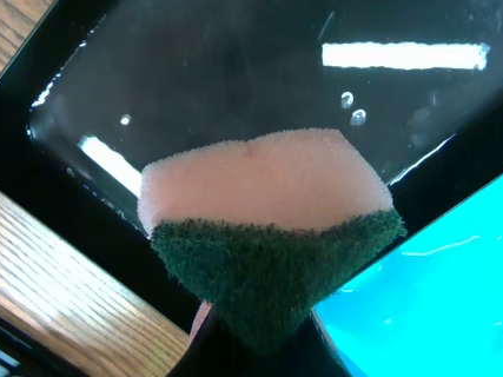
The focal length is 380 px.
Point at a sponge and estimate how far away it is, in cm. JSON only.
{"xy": [269, 216], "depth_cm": 6.9}
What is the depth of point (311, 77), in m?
0.197
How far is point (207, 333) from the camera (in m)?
0.067
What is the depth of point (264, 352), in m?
0.067
